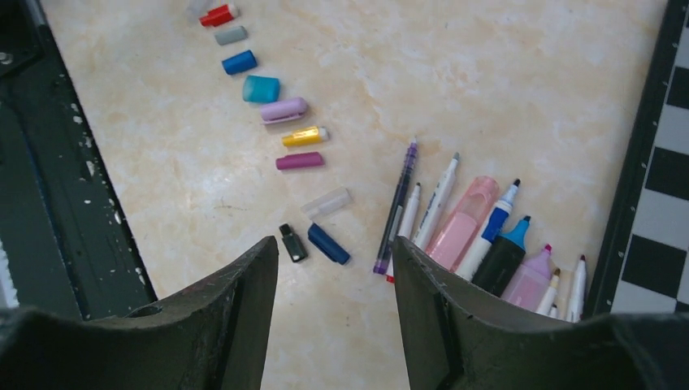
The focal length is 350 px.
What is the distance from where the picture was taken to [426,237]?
282 mm

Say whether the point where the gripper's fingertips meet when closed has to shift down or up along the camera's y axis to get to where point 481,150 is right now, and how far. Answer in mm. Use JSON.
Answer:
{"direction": "up", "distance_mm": 61}

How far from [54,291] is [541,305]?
42.2 cm

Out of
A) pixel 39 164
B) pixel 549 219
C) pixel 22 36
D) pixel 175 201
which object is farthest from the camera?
pixel 22 36

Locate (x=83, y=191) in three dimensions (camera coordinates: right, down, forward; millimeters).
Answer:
(-262, -6, 348)

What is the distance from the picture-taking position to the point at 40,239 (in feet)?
1.11

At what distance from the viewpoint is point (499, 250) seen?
0.27 m

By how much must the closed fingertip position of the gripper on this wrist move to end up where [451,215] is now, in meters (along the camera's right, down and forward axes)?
(0.090, -0.006, 0.135)

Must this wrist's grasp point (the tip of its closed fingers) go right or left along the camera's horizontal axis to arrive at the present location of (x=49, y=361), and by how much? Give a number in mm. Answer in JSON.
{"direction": "left", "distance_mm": 27}

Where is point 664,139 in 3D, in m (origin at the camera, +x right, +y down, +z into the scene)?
(0.243, -0.044, 0.264)

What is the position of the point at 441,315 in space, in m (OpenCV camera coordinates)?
(0.022, 0.027, 0.080)

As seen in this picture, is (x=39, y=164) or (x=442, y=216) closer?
(x=442, y=216)

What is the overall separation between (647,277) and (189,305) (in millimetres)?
300

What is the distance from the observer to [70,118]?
0.37m

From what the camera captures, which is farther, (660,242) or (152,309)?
(660,242)

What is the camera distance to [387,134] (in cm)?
31.8

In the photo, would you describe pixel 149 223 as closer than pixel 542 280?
No

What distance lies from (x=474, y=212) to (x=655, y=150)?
0.460 ft

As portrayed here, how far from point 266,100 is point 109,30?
0.739 ft

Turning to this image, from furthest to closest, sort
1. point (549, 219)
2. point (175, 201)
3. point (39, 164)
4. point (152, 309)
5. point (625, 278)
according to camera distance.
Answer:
point (39, 164)
point (175, 201)
point (549, 219)
point (625, 278)
point (152, 309)

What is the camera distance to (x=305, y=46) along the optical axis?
1.155 feet

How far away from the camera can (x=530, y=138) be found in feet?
0.98

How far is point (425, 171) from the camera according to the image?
305 mm

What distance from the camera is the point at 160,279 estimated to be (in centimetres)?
31.7

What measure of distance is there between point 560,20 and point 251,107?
300 millimetres

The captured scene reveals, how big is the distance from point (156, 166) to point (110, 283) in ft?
0.38

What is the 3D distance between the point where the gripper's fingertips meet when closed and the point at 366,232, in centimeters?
15.3
